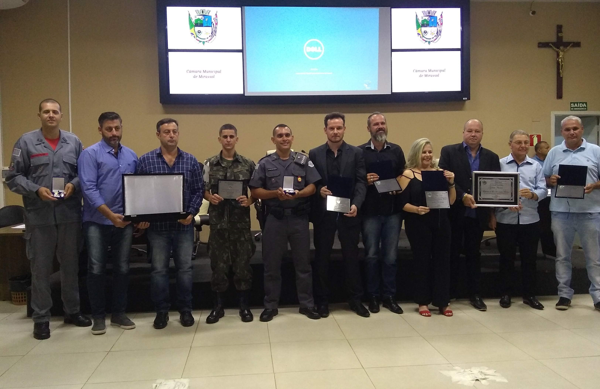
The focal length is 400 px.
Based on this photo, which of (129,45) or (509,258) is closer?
(509,258)

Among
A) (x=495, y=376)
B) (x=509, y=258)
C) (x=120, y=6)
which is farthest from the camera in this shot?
(x=120, y=6)

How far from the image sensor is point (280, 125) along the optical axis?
321 cm

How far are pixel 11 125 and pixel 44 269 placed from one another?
3.21 m

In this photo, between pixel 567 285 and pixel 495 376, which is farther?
pixel 567 285

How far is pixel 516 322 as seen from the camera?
312 cm

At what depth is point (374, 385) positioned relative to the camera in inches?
85.7

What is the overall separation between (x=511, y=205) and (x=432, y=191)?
0.68 metres

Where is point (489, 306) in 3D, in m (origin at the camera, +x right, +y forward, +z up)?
(1.66, 3.51, -0.99)

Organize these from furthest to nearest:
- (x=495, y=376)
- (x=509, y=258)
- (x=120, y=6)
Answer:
1. (x=120, y=6)
2. (x=509, y=258)
3. (x=495, y=376)

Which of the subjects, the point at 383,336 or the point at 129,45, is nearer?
the point at 383,336

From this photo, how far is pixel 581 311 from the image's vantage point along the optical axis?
336 cm

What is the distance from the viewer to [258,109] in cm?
536

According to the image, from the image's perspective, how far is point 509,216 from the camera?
338 centimetres

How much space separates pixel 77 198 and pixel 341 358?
90.3 inches

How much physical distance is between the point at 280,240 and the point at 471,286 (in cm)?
173

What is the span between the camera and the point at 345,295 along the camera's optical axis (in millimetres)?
3637

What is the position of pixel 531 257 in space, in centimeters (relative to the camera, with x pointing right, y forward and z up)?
(198, 342, -54)

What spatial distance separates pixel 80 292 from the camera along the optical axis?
3.34 metres

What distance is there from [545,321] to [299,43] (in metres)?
4.13

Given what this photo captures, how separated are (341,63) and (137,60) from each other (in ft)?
8.79

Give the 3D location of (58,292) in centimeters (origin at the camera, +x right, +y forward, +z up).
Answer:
(-203, 335, -83)

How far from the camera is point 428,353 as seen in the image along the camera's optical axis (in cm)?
258
